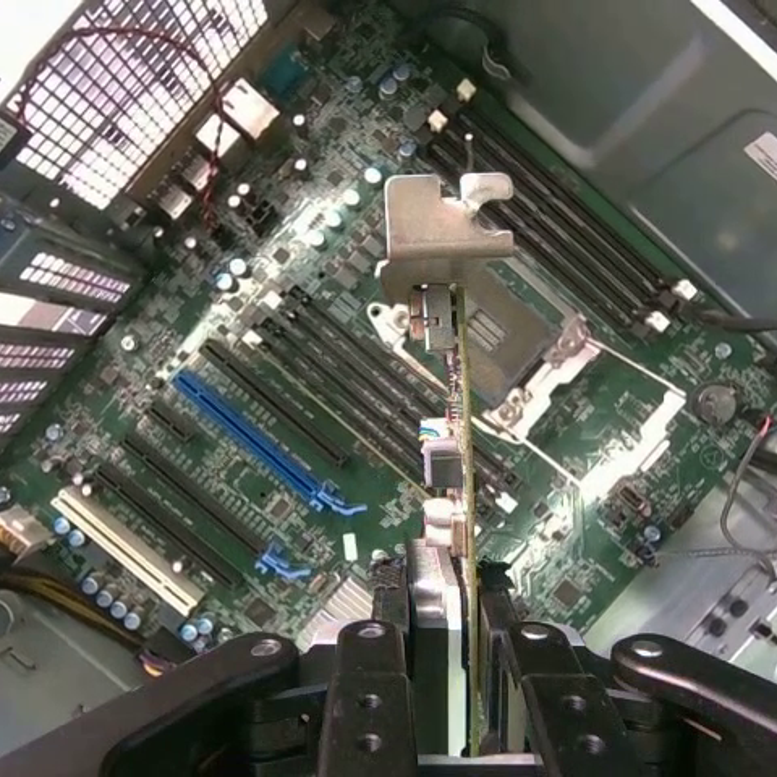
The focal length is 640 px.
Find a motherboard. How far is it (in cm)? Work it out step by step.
Location: (222, 468)
Endpoints: (156, 242), (625, 583)
Size in pixels = sqrt((625 - 156)^2 + (583 - 242)^2) = 580 px
Real size: about 29.3 cm
Distance from the camera = focal length * real size / size in pixels = 640 * 29.3 / 580 = 32.3 cm
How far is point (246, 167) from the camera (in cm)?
31.1
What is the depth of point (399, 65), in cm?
31.4
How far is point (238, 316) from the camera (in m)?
0.32
